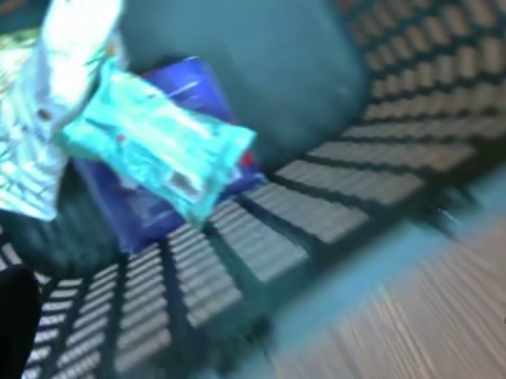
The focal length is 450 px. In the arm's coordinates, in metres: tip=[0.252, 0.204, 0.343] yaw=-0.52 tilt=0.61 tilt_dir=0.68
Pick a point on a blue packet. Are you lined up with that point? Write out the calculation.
Blue packet: at (173, 194)
Spot straight below the gripper: (183, 213)
Offset right in the picture ≈ -0.007 m
Offset up in the picture ≈ 0.014 m
Picture right, in the arm's axes = (cos(yaw), sin(yaw)) = (cos(-0.52), sin(-0.52)) = (0.868, -0.497)
Picture up, in the arm's axes = (-sin(yaw), cos(yaw)) = (0.497, 0.868)
Move = offset right * picture right + offset up * picture up = -0.007 * (0.868, -0.497) + 0.014 * (0.497, 0.868) = (0.001, 0.016) m
Goal = tip + move = (0.252, 0.204) + (0.001, 0.016) = (0.253, 0.220) m
Length of the move = sqrt(0.001^2 + 0.016^2) = 0.016 m
Lined up (within 0.02 m)? 0.016 < 0.02, so yes
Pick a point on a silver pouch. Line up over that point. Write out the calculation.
Silver pouch: at (44, 91)
Spot straight below the gripper: (183, 213)
Offset right in the picture ≈ -0.102 m
Offset up in the picture ≈ 0.087 m
Picture right, in the arm's axes = (cos(yaw), sin(yaw)) = (cos(-0.52), sin(-0.52)) = (0.868, -0.497)
Picture up, in the arm's axes = (-sin(yaw), cos(yaw)) = (0.497, 0.868)
Move = offset right * picture right + offset up * picture up = -0.102 * (0.868, -0.497) + 0.087 * (0.497, 0.868) = (-0.045, 0.126) m
Goal = tip + move = (0.252, 0.204) + (-0.045, 0.126) = (0.207, 0.330) m
Length of the move = sqrt((-0.045)^2 + 0.126^2) = 0.134 m
Lined up before the move (within 0.02 m)? 0.134 >= 0.02, so no
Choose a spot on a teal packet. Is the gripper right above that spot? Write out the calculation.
Teal packet: at (161, 139)
Spot straight below the gripper: (183, 213)
Offset right in the picture ≈ -0.017 m
Offset up in the picture ≈ 0.055 m
Picture right, in the arm's axes = (cos(yaw), sin(yaw)) = (cos(-0.52), sin(-0.52)) = (0.868, -0.497)
Picture up, in the arm's axes = (-sin(yaw), cos(yaw)) = (0.497, 0.868)
Move = offset right * picture right + offset up * picture up = -0.017 * (0.868, -0.497) + 0.055 * (0.497, 0.868) = (0.013, 0.056) m
Goal = tip + move = (0.252, 0.204) + (0.013, 0.056) = (0.265, 0.260) m
Length of the move = sqrt(0.013^2 + 0.056^2) = 0.057 m
Lined up (within 0.02 m)? 0.057 >= 0.02, so no
